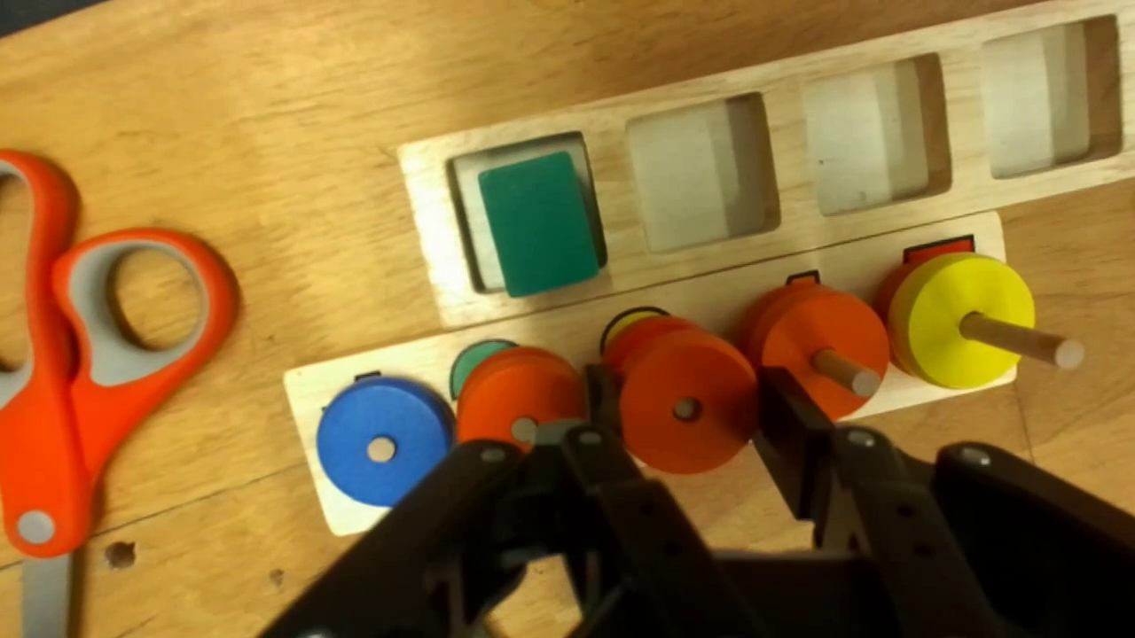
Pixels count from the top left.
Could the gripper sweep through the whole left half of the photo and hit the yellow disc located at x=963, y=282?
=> No
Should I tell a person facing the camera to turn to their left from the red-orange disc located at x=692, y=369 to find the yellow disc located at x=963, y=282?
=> Yes
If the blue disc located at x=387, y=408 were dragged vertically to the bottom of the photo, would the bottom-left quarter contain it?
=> Yes
